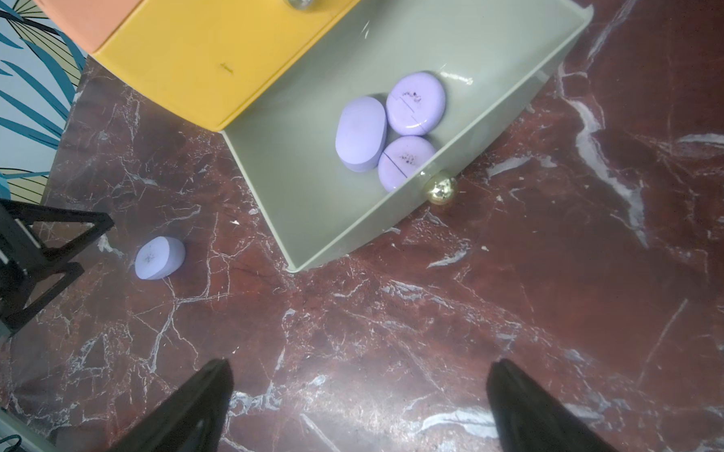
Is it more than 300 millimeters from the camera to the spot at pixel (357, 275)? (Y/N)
N.

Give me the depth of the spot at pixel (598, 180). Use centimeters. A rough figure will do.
20 centimeters.

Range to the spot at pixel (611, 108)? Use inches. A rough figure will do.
About 8 inches from the camera.

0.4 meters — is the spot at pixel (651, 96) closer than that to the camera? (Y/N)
Y.

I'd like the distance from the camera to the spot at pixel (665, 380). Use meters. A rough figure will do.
0.18 meters or so.

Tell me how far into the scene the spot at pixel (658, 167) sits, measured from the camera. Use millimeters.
Roughly 194 millimeters from the viewpoint.

